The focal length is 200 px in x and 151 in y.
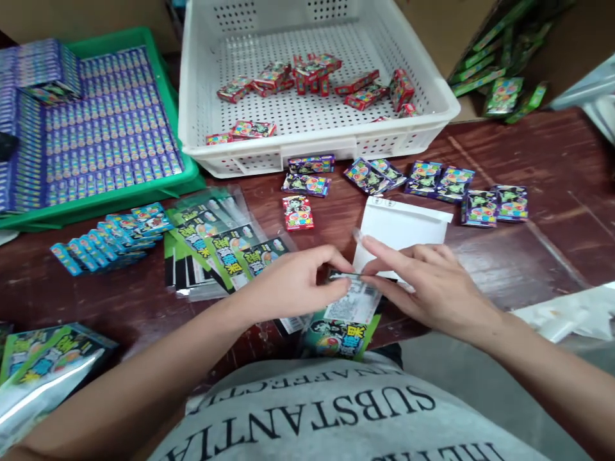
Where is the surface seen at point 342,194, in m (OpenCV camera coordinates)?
(0.065, -0.090, 0.378)

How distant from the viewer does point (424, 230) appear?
33.8cm

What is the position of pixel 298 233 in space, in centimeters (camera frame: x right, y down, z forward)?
(-1.6, 0.7, 35.4)

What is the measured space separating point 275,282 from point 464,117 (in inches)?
21.56

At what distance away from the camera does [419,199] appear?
0.37m

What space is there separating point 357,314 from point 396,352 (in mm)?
241

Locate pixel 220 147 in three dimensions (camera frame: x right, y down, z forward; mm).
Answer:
(-128, -162, 295)

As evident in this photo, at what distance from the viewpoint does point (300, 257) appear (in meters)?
0.20

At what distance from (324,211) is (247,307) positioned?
0.25 metres

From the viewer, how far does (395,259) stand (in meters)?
0.18

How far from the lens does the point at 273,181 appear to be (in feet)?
1.29

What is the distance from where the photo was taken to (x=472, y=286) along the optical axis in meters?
0.19

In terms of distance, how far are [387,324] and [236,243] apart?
291mm

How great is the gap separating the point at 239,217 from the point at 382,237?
0.25 meters

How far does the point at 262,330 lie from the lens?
31.5 centimetres

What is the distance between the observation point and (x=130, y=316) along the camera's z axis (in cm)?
32.8

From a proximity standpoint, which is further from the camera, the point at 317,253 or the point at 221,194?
the point at 221,194

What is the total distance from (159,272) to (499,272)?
0.56 metres

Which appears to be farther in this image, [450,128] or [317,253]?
[450,128]

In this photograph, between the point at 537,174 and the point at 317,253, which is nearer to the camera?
the point at 317,253

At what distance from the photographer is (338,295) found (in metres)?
0.21
